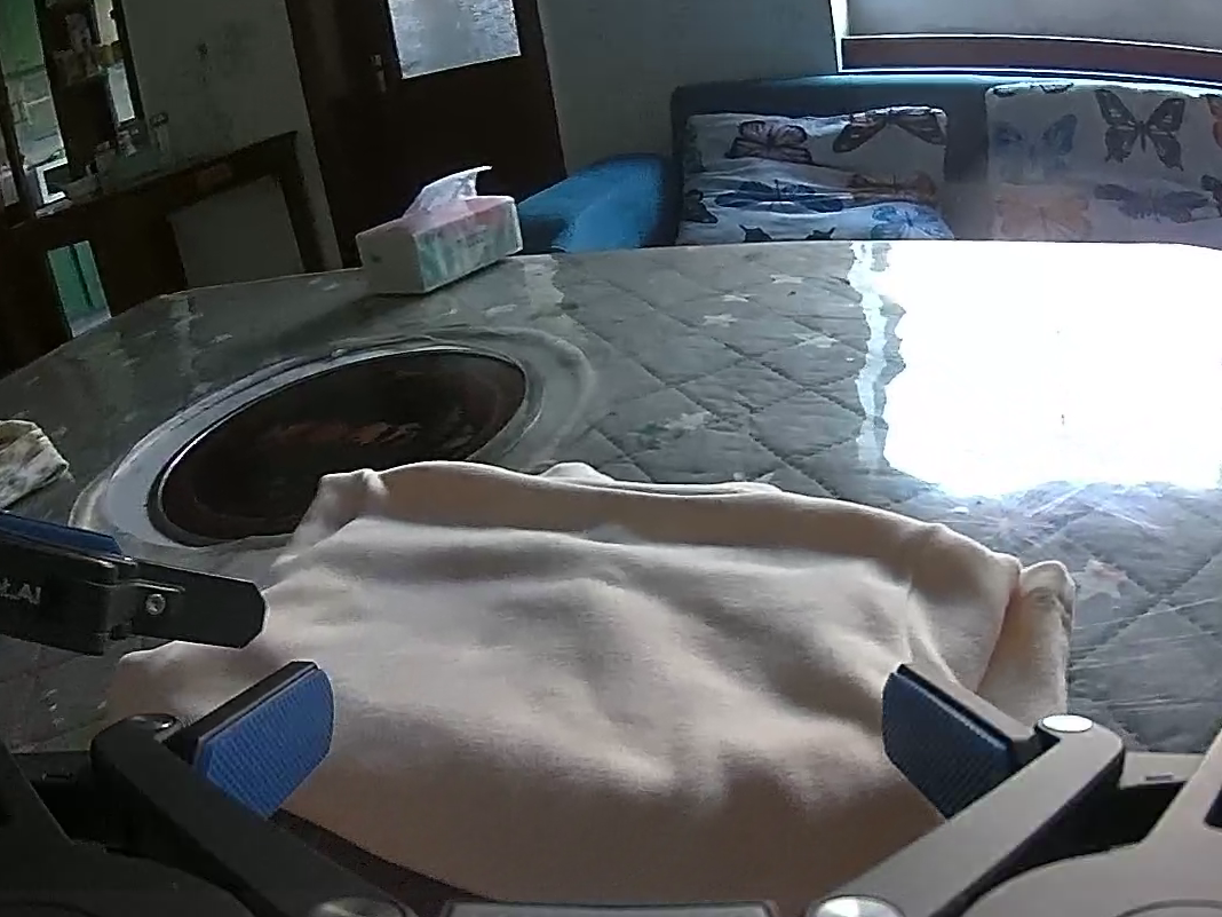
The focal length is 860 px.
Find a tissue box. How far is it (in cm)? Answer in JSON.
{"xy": [457, 228], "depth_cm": 69.7}
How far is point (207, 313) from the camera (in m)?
0.807
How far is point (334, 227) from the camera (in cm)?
261.2
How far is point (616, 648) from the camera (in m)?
0.235
